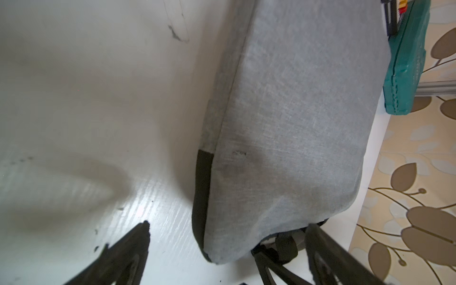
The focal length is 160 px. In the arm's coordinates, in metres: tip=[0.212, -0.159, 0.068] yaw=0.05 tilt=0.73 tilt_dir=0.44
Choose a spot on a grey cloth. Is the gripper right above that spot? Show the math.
Grey cloth: pixel (300, 78)
Where the gripper would land: (186, 193)
Gap right in the picture ~ 0.075 m
Gap up in the picture ~ 0.088 m
Picture right, in the arm's axes = (cos(yaw), sin(yaw)) = (cos(0.05), sin(0.05)) = (0.999, 0.050)
Picture up, in the arm's axes = (-sin(yaw), cos(yaw)) = (-0.050, 0.999)
Move = gap right * picture right + gap up * picture up = 0.075 * (0.999, 0.050) + 0.088 * (-0.050, 0.999) = (0.071, 0.092) m
New position = tip + move = (0.212, -0.159) + (0.071, 0.092) = (0.283, -0.067) m
Distance to move = sqrt(0.071**2 + 0.092**2) = 0.116 m
Lined up (within 0.02 m)? 0.116 >= 0.02, so no
